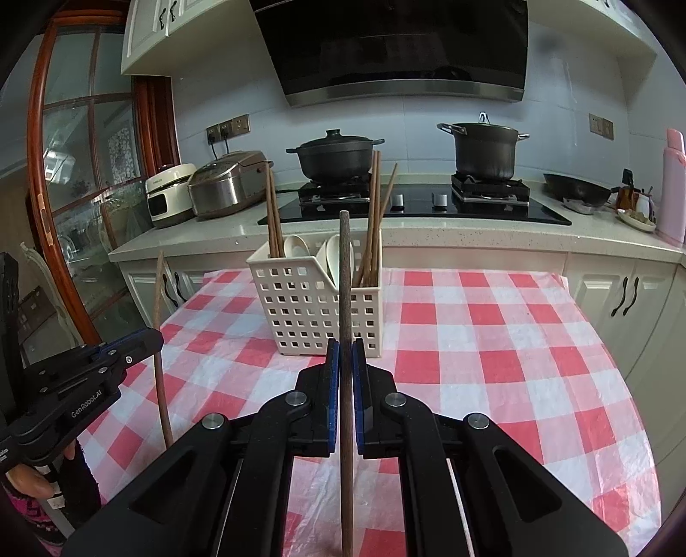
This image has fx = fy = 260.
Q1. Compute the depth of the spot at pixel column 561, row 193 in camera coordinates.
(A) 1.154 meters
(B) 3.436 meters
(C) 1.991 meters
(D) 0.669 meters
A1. D

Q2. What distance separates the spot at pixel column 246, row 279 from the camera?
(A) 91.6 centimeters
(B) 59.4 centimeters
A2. B

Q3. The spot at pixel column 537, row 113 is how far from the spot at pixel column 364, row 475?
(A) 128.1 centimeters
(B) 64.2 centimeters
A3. A

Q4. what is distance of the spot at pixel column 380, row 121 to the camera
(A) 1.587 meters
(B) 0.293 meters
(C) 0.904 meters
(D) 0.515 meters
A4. C

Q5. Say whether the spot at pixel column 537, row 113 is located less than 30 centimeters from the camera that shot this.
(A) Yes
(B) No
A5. B

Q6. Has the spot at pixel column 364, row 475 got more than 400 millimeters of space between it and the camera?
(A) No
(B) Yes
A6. A

